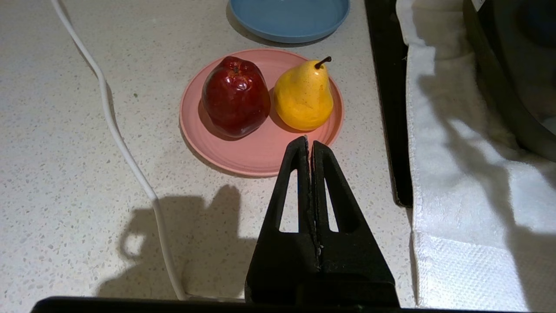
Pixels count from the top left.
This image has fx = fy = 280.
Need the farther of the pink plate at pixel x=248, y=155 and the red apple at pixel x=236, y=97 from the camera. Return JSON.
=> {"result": "pink plate"}
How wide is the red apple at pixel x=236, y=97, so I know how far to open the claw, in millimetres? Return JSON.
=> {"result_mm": 68}
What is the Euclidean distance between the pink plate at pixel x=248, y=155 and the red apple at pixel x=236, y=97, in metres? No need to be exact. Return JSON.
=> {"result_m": 0.07}
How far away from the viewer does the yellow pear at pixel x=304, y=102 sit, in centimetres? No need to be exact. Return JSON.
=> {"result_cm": 30}
